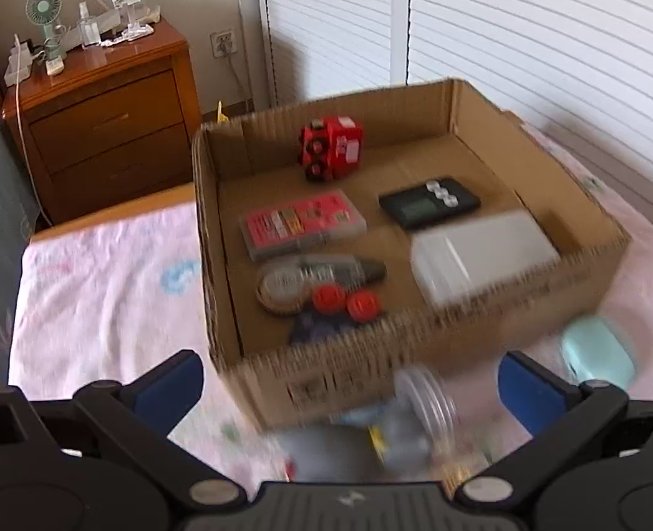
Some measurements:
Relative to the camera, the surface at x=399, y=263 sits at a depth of 32.5 centimeters.
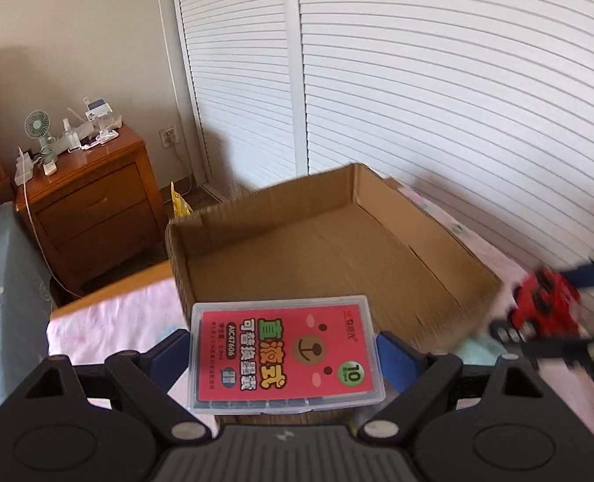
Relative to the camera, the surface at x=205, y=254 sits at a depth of 38.3 centimeters.
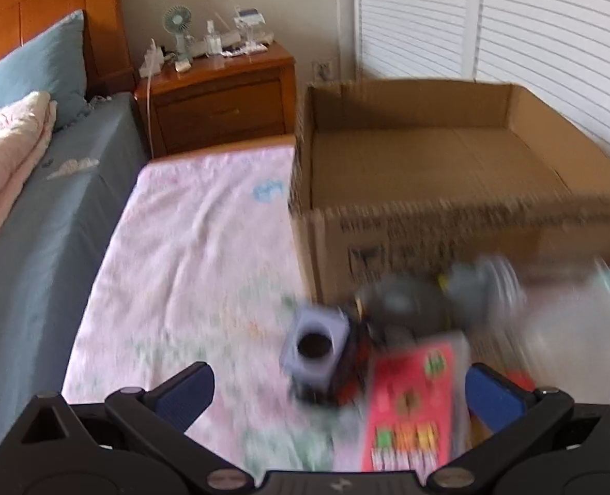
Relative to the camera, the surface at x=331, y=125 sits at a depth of 41.7 centimeters.
